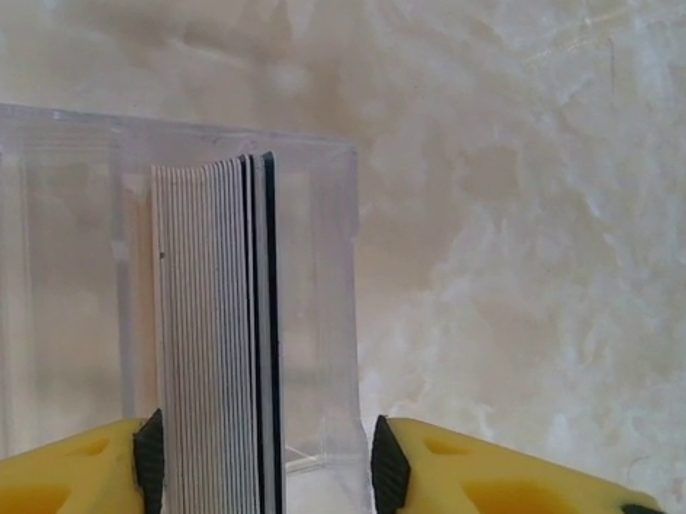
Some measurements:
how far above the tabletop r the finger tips 8.2 centimeters
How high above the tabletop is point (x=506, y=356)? 0.0 centimeters
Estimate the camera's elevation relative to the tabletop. 16.4 centimeters
